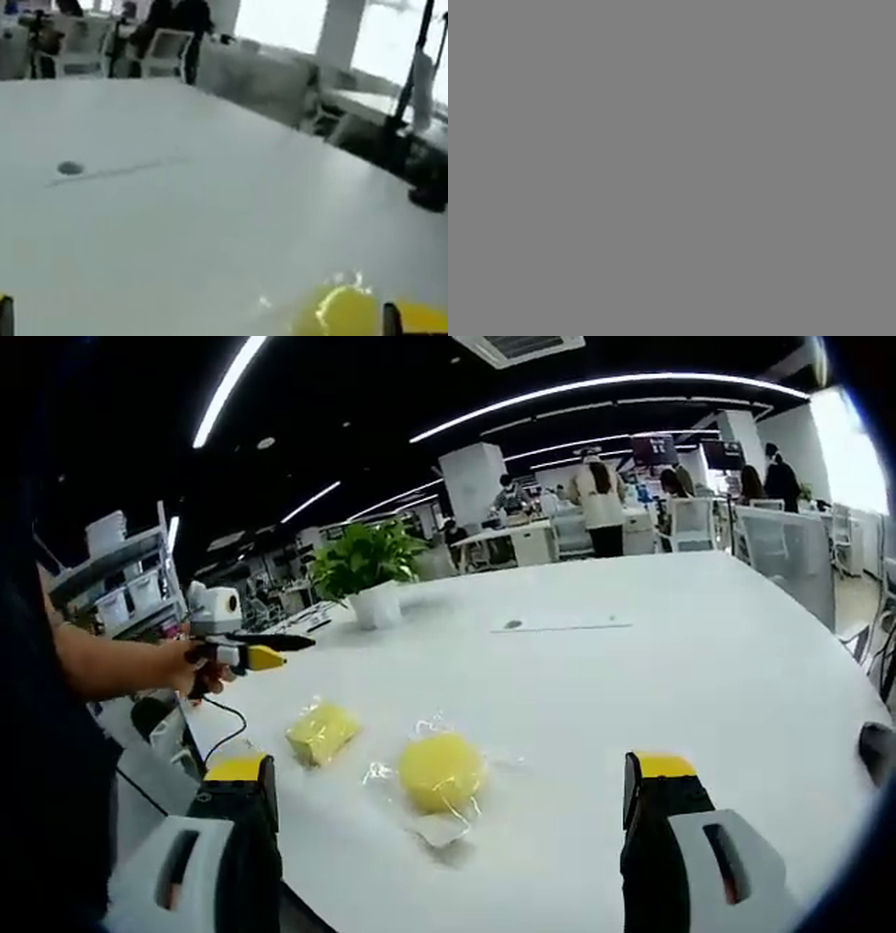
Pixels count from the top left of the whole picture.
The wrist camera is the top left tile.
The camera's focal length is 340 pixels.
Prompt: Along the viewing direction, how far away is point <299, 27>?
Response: 492.3 centimetres

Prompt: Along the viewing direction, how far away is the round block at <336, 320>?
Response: 27.3 centimetres

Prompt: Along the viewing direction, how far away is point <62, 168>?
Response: 47.5 centimetres

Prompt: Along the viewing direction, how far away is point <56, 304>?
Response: 25.7 centimetres

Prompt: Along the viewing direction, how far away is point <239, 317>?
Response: 30.4 centimetres

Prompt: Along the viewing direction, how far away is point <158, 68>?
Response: 300.9 centimetres

